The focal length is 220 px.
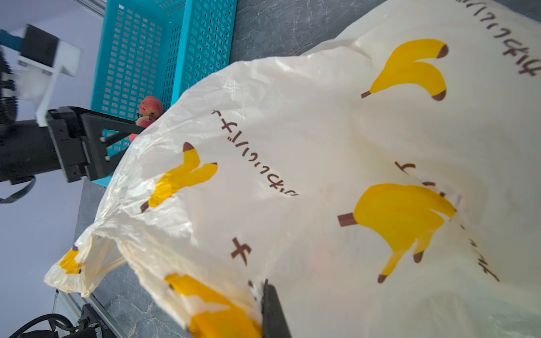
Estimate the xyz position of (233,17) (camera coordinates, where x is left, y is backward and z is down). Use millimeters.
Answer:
(59, -353, -224)

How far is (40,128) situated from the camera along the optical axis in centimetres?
22.8

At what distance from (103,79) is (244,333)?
47.4cm

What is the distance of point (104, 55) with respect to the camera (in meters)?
0.386

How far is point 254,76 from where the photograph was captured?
0.554 feet

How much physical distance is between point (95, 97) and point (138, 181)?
1.198 feet

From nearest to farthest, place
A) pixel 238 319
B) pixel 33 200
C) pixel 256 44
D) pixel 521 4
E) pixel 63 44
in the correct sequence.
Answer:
pixel 238 319 < pixel 521 4 < pixel 63 44 < pixel 256 44 < pixel 33 200

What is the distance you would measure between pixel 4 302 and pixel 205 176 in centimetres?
86.5

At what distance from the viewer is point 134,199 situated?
0.116 metres

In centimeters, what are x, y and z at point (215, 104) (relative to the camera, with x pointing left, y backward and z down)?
(4.0, -15.9, -4.3)

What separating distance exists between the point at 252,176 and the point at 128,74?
1.379 feet

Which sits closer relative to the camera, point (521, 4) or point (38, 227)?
point (521, 4)

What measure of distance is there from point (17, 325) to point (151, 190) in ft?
2.918

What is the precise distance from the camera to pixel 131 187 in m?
0.126

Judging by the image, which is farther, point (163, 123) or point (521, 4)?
point (521, 4)

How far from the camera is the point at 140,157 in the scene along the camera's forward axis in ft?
0.457

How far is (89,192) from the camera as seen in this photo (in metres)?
0.604

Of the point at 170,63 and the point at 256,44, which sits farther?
the point at 170,63

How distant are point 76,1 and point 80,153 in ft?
2.170

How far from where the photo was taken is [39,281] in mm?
613

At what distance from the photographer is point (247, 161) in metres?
0.141

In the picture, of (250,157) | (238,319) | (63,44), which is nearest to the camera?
(238,319)

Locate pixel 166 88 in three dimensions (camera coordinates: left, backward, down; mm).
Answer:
(212, -445, -153)
